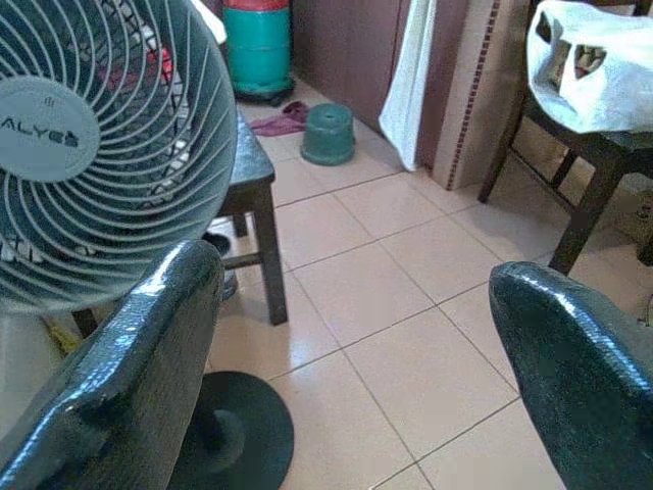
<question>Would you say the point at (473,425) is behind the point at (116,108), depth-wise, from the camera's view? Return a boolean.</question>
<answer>true</answer>
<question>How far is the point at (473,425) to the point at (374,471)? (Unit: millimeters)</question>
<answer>distance from the point at (473,425) to the point at (374,471) is roughly 223 millimetres</answer>
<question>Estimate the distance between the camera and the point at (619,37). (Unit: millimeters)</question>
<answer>The camera sees the point at (619,37) at a depth of 858 millimetres.</answer>
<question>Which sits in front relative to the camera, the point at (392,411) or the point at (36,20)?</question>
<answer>When the point at (392,411) and the point at (36,20) are compared by distance to the camera, the closer is the point at (36,20).</answer>
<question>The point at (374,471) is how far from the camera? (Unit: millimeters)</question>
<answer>The point at (374,471) appears at a camera distance of 772 millimetres.</answer>
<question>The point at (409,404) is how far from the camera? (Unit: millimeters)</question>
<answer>The camera is separated from the point at (409,404) by 859 millimetres.</answer>
